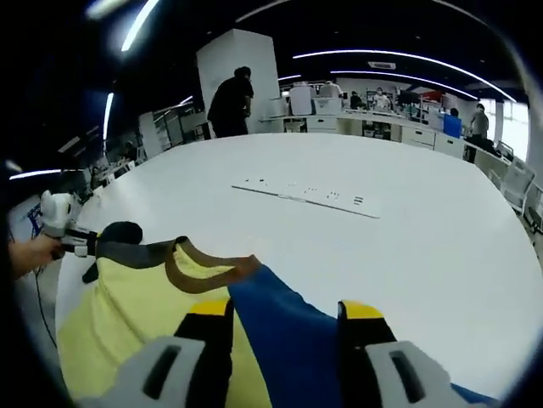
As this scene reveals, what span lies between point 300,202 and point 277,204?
0.126 feet

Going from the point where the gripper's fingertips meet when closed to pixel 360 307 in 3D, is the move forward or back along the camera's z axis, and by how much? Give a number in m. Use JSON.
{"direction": "back", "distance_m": 0.041}

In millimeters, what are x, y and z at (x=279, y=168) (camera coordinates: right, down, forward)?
(-4, -120, 438)

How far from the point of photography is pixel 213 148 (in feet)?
2.867

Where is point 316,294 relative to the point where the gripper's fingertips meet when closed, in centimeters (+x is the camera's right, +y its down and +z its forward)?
(2.2, 1.8, 2.8)

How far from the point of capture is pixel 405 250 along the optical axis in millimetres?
177

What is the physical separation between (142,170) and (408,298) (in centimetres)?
136.0

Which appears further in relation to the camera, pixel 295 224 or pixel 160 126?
pixel 160 126

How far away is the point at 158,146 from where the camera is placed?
4.732 metres

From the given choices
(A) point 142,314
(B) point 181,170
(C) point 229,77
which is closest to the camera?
(A) point 142,314

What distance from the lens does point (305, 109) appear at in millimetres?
1965

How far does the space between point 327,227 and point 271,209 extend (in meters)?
0.099

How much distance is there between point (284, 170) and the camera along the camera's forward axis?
0.425 metres

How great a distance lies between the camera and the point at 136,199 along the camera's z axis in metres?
0.455

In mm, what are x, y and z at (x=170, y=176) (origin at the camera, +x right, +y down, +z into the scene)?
(-417, -153, 573)

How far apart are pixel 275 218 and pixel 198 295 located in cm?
15.3

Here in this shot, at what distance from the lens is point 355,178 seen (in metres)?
0.347

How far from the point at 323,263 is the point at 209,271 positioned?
0.127m

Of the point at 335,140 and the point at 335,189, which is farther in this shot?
the point at 335,140

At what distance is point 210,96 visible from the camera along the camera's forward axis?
93.66 inches

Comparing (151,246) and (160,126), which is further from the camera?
(160,126)

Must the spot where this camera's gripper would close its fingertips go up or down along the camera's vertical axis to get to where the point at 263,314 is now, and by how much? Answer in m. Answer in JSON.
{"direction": "down", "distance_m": 0.021}

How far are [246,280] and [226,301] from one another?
7.1 centimetres

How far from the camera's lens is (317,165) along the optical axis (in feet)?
1.416

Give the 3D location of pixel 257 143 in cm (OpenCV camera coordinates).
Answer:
(-11.0, -34.3, 78.3)

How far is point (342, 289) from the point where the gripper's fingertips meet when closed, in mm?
57

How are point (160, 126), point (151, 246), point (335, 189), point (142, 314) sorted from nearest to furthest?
point (142, 314) < point (151, 246) < point (335, 189) < point (160, 126)
